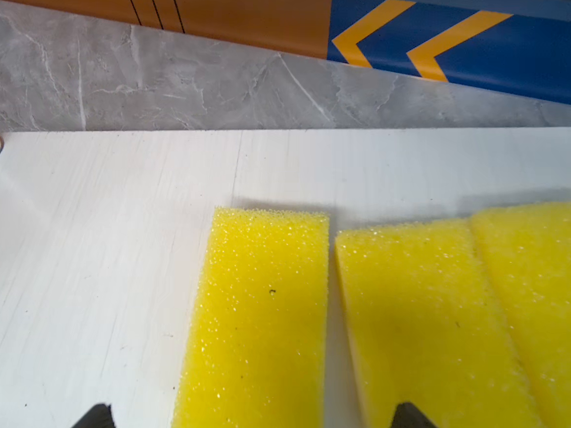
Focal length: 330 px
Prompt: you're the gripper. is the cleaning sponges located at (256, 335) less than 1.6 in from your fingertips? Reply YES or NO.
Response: NO

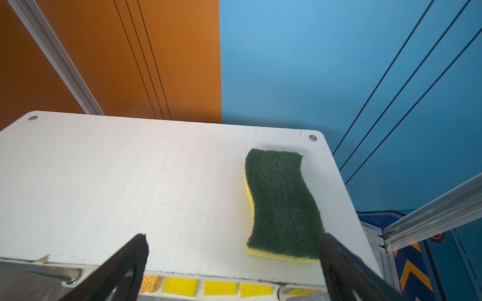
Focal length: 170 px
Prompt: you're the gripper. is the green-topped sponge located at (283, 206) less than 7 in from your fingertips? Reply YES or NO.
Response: YES

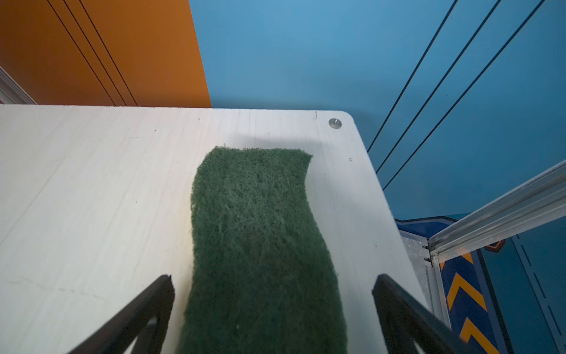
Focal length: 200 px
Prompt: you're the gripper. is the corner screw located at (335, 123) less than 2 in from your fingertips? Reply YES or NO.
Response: NO

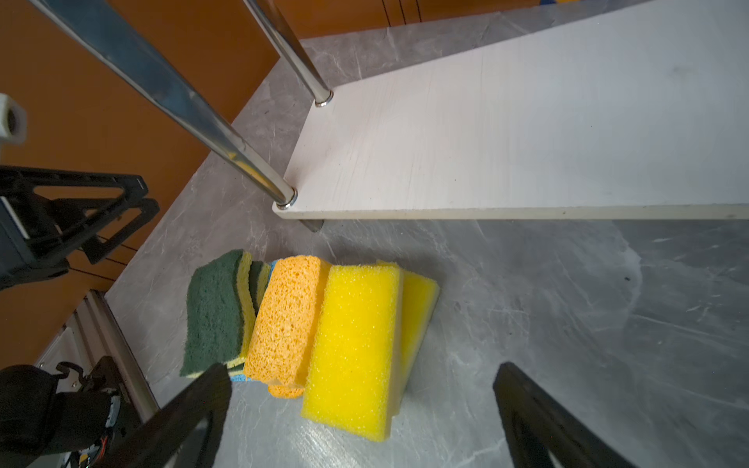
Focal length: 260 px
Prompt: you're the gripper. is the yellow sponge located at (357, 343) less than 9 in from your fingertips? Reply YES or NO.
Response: YES

